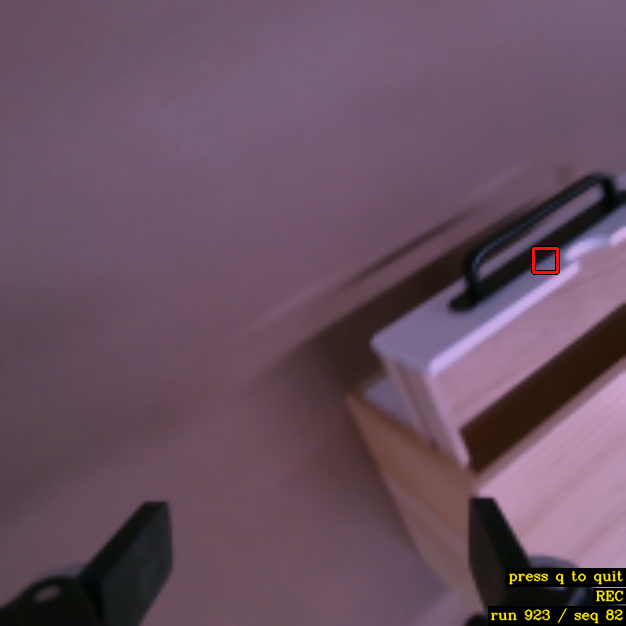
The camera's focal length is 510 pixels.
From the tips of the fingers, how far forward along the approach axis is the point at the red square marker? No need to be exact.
Around 22 cm forward.
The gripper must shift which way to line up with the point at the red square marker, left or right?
For the point at the red square marker, it's right.
